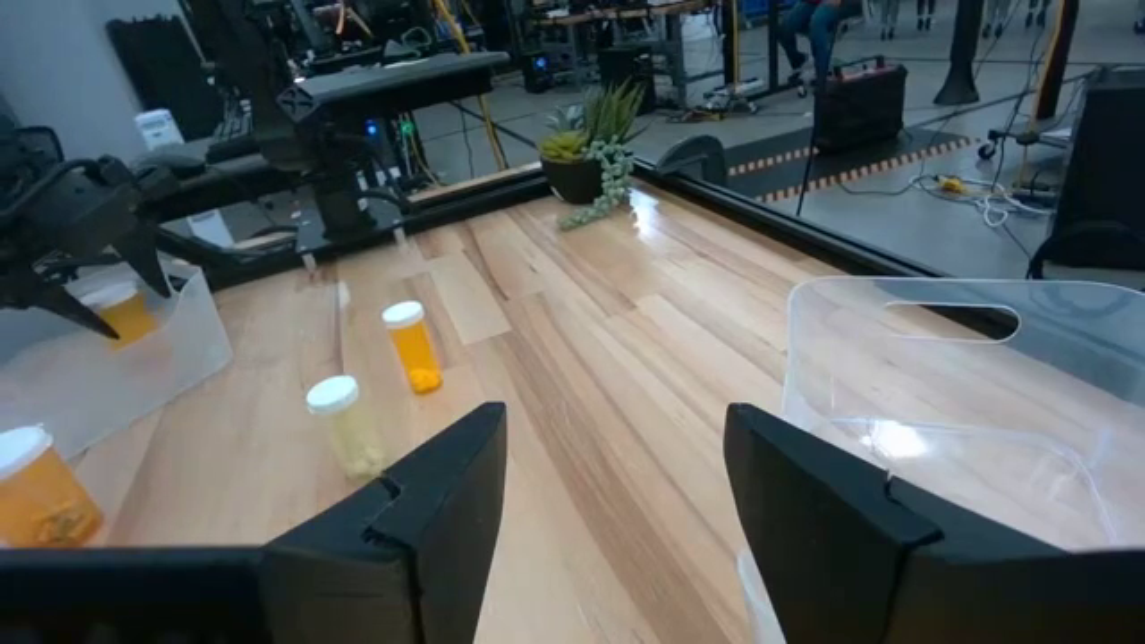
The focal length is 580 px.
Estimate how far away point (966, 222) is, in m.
2.349
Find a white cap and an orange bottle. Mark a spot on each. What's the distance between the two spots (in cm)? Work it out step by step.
White cap: at (331, 394), depth ≈ 30.4 cm
Orange bottle: at (49, 512), depth ≈ 31.5 cm
Offset in the image plane ≈ 17.6 cm
Depth offset = 31.5 − 30.4 = 1.1 cm
Total distance = √(offset in the image plane² + depth offset²) = √(17.6² + 1.1²) = 17.6 cm
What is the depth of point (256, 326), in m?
0.554
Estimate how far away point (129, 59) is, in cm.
400.2
